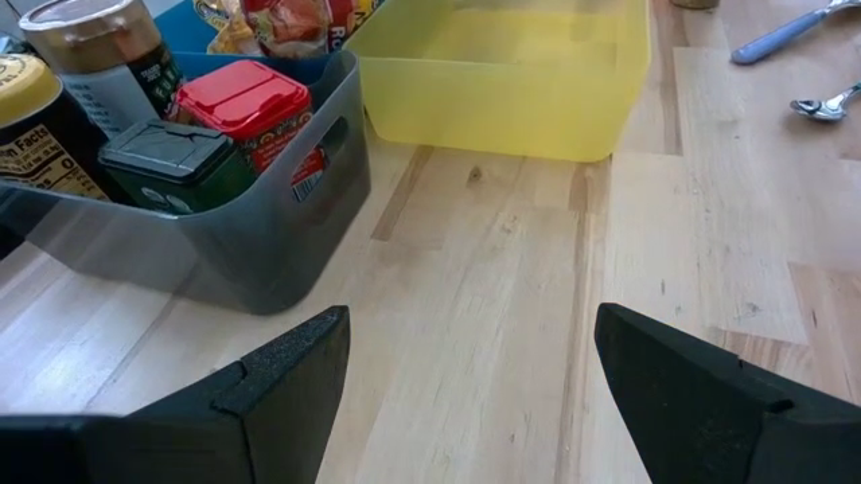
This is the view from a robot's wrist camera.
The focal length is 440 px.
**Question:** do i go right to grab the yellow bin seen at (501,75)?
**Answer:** Yes.

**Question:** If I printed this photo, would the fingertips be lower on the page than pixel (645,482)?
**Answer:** No.

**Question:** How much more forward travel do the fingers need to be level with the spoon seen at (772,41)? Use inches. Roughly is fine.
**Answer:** Around 11 inches to go.

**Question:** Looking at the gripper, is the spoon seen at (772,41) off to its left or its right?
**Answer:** The answer is right.

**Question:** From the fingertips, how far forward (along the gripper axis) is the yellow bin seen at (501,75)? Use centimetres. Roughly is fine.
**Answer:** The yellow bin seen at (501,75): 17 centimetres.

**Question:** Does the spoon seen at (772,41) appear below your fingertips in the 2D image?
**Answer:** No.

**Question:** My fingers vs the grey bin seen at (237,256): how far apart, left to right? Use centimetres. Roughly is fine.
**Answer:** Should be 10 centimetres left.

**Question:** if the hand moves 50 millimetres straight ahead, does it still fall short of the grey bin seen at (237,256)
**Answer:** Yes.

